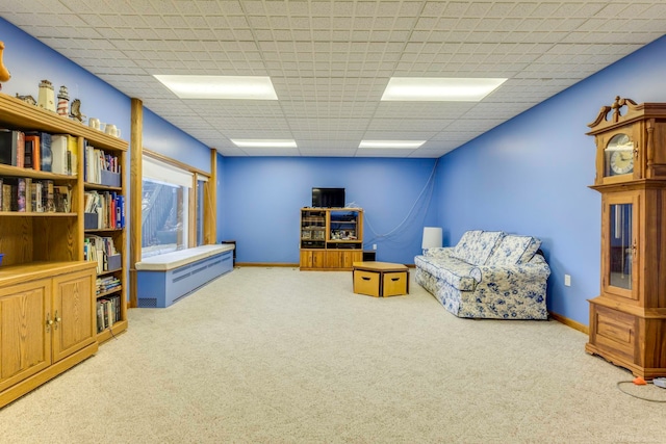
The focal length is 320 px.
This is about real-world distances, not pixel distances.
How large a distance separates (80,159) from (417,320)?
147 inches

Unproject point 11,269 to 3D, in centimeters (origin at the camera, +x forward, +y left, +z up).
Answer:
(229, 228, -34)

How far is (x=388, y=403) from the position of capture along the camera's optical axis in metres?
2.07

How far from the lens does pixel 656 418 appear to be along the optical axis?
1.93m

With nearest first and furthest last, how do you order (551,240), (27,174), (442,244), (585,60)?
1. (27,174)
2. (585,60)
3. (551,240)
4. (442,244)

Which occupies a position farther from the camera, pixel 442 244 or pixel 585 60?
pixel 442 244

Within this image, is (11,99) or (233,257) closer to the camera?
(11,99)

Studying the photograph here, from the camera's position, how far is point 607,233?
2.77 m

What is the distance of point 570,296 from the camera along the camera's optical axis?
364 cm

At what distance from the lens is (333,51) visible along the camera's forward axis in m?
2.91

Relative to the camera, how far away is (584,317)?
11.3ft

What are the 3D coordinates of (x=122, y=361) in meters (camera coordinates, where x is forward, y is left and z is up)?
(2.67, 1.74, -1.15)

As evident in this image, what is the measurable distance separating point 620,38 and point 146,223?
5989 millimetres

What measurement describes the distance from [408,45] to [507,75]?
1275mm

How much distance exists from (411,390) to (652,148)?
2.52 meters

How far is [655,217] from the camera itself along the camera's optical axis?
2.43m

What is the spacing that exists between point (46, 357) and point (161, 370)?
0.76 m

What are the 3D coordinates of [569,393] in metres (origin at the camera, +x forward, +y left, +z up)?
(2.21, -1.62, -1.18)

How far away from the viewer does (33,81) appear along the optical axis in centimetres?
277

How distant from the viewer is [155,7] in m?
2.34

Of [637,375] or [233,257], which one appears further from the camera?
[233,257]

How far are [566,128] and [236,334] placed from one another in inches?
169

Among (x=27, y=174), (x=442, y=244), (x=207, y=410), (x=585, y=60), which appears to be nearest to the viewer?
(x=207, y=410)
